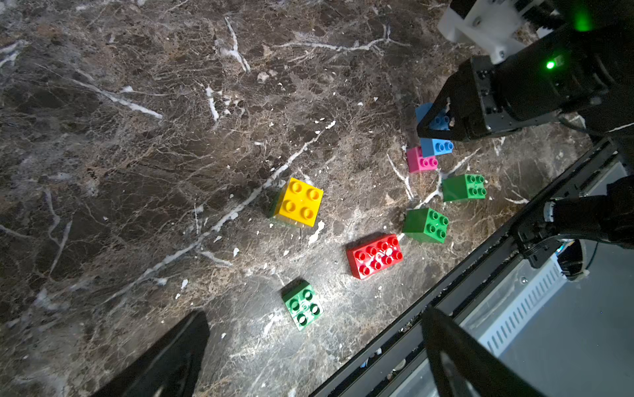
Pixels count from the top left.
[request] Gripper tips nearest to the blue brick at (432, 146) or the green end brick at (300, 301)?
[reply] The green end brick.
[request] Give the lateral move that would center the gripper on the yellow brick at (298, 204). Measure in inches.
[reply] Left by 0.4 inches.
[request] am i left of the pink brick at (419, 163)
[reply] Yes.
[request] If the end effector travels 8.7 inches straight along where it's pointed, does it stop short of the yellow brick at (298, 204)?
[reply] No.
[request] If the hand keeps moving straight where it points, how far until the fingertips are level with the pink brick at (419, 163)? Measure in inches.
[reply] 8.9 inches.
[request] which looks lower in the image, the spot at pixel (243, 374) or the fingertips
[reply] The spot at pixel (243, 374).
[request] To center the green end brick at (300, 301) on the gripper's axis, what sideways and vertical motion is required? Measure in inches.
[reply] Left by 0.4 inches, down by 4.3 inches.
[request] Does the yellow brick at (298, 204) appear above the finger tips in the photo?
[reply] Yes.
